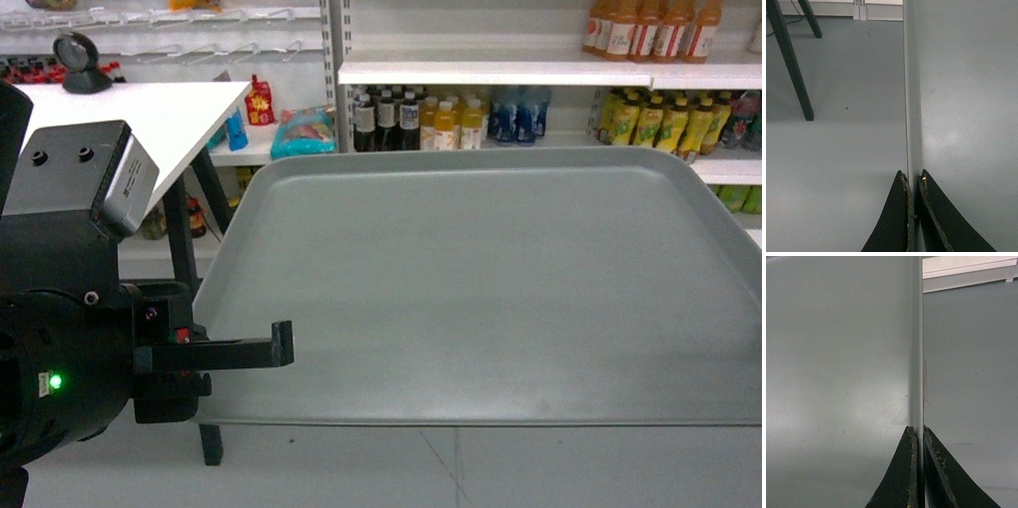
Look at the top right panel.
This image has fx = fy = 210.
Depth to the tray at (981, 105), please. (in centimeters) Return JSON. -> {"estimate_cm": 11.5}
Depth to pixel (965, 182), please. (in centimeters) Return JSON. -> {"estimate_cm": 9.9}
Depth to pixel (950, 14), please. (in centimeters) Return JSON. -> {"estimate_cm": 14.1}
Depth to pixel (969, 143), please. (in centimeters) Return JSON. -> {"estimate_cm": 10.8}
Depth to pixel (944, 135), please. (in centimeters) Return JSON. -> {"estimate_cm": 10.8}
